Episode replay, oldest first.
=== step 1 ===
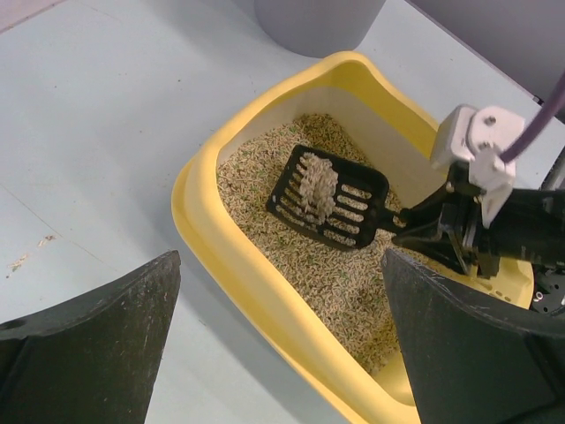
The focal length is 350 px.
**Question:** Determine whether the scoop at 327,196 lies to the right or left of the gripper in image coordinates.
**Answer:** right

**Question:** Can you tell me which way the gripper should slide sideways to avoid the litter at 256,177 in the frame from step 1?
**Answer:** right

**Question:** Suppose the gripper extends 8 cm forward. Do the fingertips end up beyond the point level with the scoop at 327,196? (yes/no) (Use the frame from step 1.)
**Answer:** no

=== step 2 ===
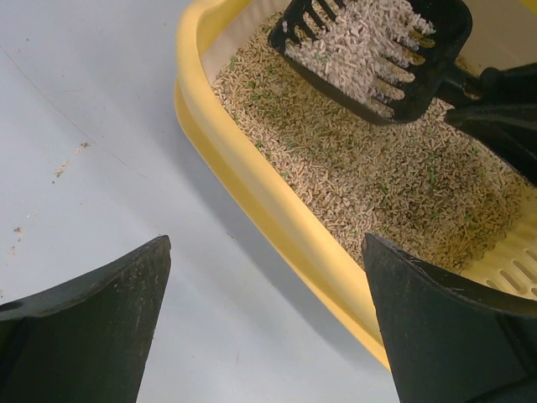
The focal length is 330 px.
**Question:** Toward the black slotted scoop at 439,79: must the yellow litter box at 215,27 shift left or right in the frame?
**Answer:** right

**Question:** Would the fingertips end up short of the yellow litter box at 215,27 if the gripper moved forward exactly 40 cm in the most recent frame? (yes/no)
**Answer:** no

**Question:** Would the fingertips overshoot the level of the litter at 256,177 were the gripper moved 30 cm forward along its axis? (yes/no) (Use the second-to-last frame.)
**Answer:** yes

